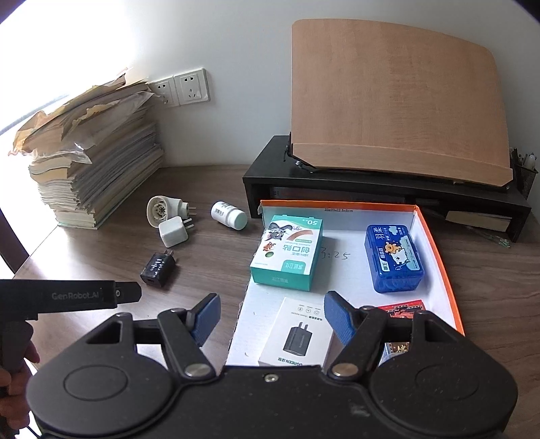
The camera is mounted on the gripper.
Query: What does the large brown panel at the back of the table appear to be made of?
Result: Cardboard.
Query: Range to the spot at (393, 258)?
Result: Around 26.7 centimeters.
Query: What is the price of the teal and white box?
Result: The photo cannot show its price.
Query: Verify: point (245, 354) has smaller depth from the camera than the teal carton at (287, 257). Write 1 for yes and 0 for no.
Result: 1
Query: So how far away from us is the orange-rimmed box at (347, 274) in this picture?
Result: Around 30.0 centimeters.
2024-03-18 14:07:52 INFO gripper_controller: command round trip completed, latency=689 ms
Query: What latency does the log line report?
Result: 689 ms.
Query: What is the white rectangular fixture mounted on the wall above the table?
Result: An electrical outlet.
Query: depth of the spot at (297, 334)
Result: Around 22.0 centimeters.
